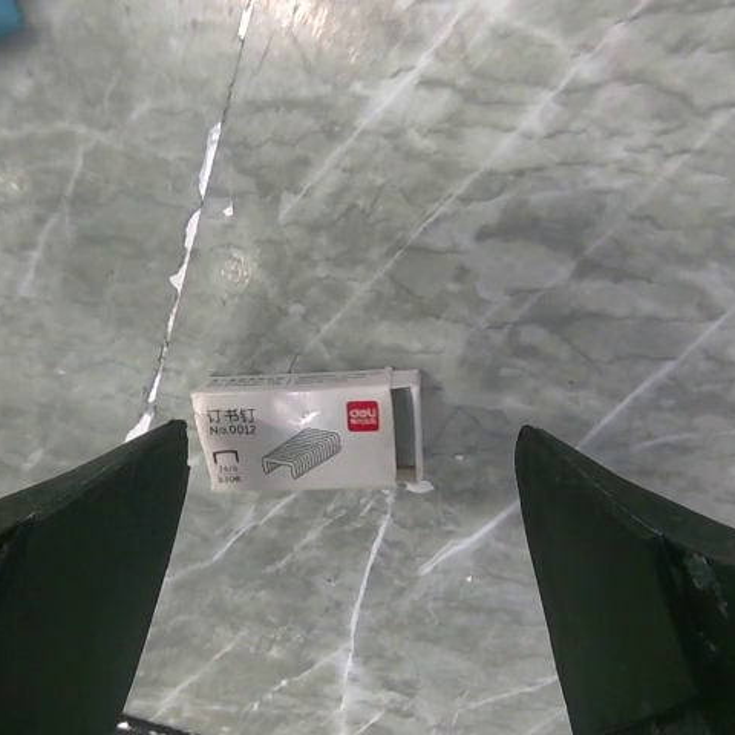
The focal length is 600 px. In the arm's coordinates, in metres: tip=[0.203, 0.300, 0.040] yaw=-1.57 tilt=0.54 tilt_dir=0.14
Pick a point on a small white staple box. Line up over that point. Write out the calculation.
Small white staple box: pixel (296, 429)
Spot straight below the gripper: (354, 421)
Offset right in the picture: about -0.016 m
Offset up in the picture: about -0.003 m
Picture right, in the arm's axes = (cos(yaw), sin(yaw)) = (cos(-1.57), sin(-1.57)) = (0.001, -1.000)
Picture up, in the arm's axes = (-sin(yaw), cos(yaw)) = (1.000, 0.001)
Move = offset right * picture right + offset up * picture up = -0.016 * (0.001, -1.000) + (-0.003) * (1.000, 0.001) = (-0.003, 0.016) m
Target = tip + move = (0.203, 0.300) + (-0.003, 0.016) = (0.200, 0.316) m
Distance to move = sqrt((-0.003)^2 + 0.016^2) = 0.016 m
Lined up to begin with (within 0.02 m)? 0.016 < 0.02, so yes
